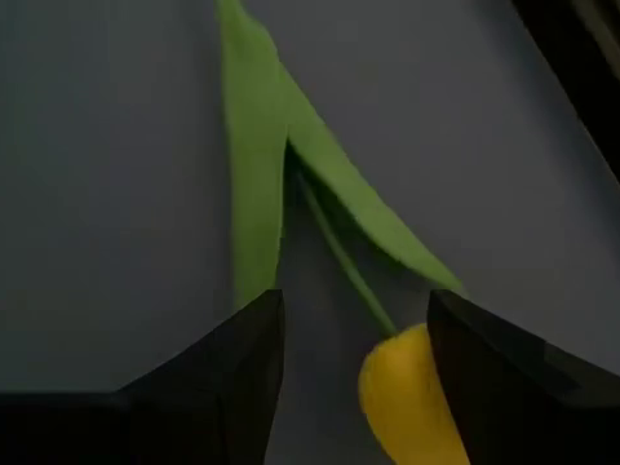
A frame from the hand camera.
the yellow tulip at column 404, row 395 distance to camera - 9 centimeters
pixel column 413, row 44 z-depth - 14 centimeters
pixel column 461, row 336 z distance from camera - 8 centimeters
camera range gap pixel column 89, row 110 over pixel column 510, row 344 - 5 centimeters
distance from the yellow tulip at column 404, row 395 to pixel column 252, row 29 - 11 centimeters
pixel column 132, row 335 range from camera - 12 centimeters
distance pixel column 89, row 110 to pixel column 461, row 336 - 12 centimeters
